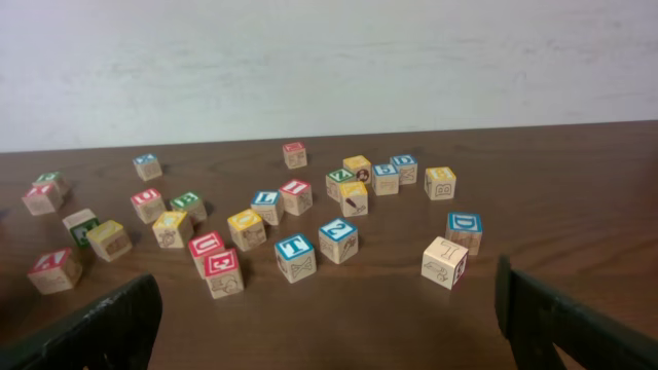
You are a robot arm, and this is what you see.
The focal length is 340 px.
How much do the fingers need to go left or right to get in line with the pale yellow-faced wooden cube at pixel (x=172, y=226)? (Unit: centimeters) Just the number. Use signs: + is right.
-17.1
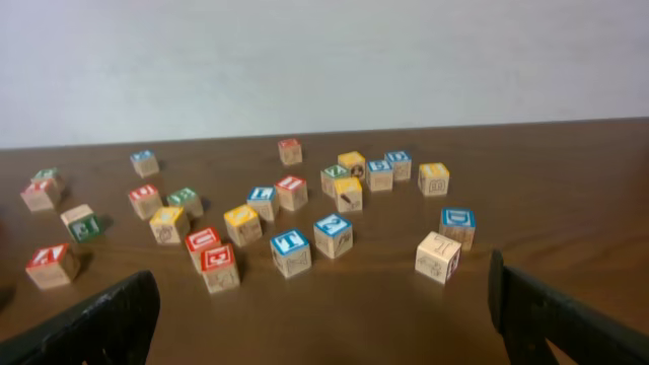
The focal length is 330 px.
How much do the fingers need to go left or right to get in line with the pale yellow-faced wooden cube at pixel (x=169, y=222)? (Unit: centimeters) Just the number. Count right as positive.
-17.0
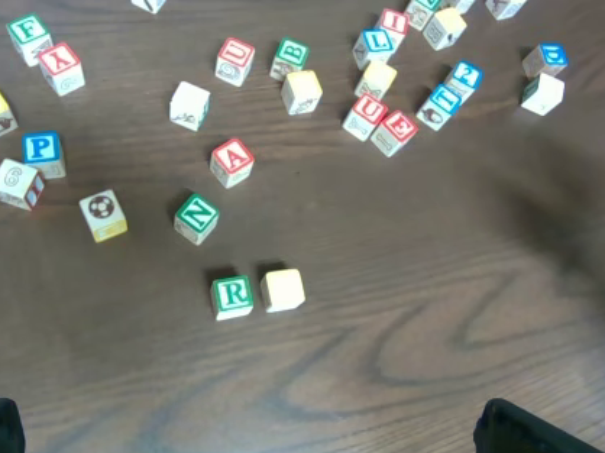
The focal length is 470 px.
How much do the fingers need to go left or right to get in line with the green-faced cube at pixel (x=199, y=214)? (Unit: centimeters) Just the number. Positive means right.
-4.1
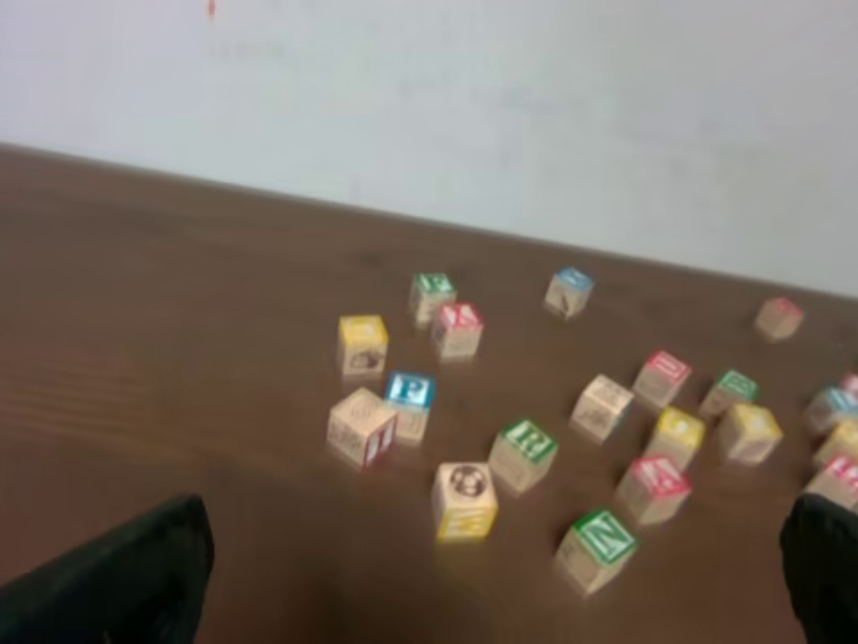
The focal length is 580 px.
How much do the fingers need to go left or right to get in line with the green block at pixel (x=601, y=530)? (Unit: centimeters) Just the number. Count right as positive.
6.2
